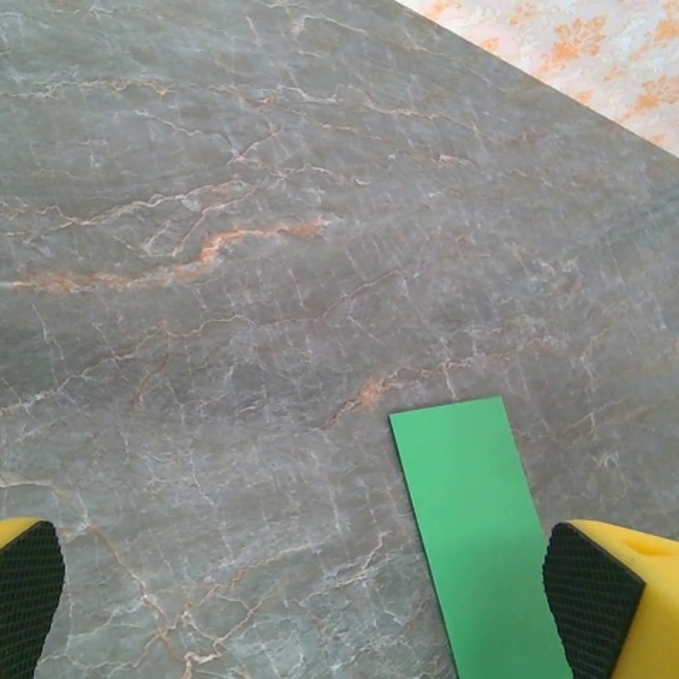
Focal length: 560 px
the paper at x=473, y=524 less than 20 in from the end effector fingertips Yes
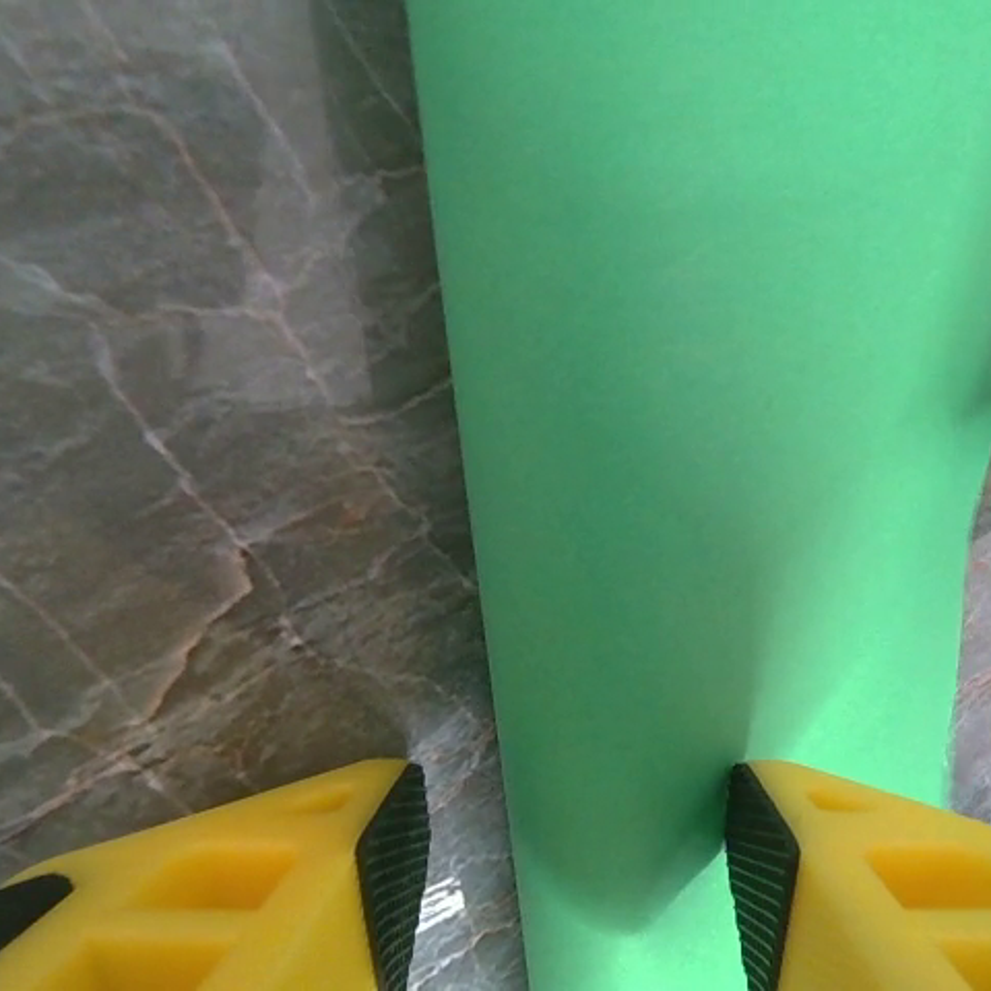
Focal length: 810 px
the paper at x=742, y=372 less than 5.1 in from the end effector fingertips Yes
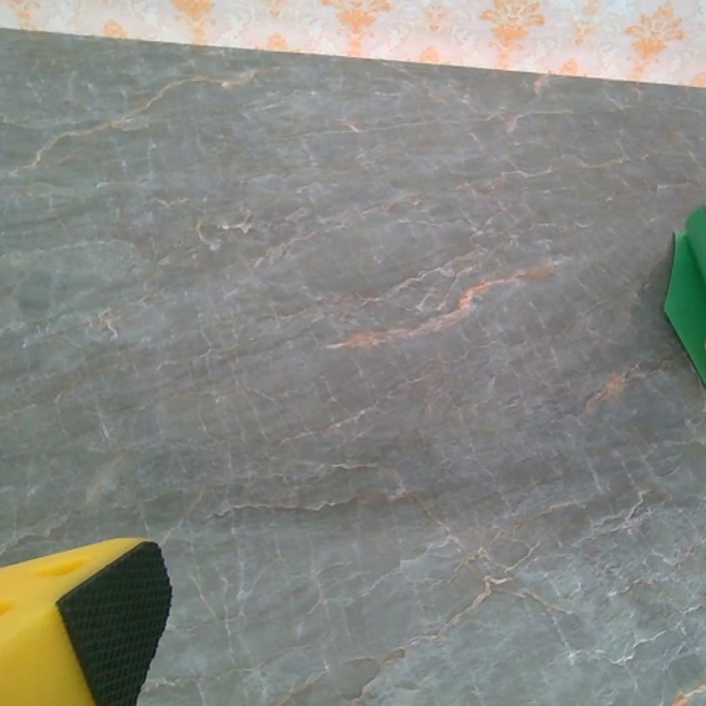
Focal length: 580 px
the paper plane at x=693, y=294 less than 20 in from the end effector fingertips Yes
